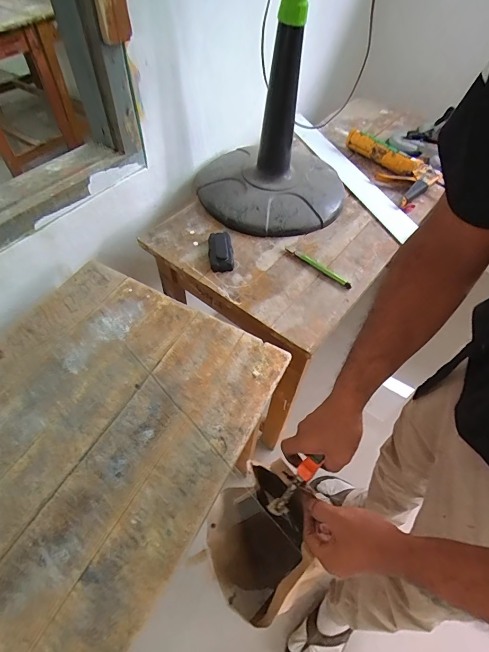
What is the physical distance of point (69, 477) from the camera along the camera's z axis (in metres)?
0.491

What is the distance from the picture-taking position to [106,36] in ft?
2.100

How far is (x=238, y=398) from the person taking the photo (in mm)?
575

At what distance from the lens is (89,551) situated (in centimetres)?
44.3

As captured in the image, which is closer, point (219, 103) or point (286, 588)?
point (286, 588)

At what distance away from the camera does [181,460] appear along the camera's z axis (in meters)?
0.511

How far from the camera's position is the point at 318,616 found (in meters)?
0.925

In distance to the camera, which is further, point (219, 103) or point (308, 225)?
point (219, 103)

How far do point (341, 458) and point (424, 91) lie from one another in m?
1.422

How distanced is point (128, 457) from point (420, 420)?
0.509 metres

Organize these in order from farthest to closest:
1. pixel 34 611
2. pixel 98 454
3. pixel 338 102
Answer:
pixel 338 102
pixel 98 454
pixel 34 611

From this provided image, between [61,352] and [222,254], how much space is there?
371 mm

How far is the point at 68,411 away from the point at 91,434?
0.058 m

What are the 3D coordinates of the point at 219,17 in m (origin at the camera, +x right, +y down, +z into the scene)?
(-0.063, -0.761, 0.863)

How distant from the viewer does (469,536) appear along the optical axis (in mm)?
515

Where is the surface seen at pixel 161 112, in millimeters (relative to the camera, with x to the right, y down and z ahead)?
(-203, -520, 853)

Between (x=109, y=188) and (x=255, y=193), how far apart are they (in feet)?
1.136

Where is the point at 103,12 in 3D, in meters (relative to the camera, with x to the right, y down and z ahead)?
(-0.244, -0.539, 0.600)

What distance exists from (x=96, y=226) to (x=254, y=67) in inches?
26.55

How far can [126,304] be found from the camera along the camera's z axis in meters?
0.685

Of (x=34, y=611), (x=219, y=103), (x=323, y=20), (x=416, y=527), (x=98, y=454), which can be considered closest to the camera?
(x=34, y=611)

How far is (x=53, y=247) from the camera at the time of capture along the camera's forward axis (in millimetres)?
745

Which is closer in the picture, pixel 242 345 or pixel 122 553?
pixel 122 553
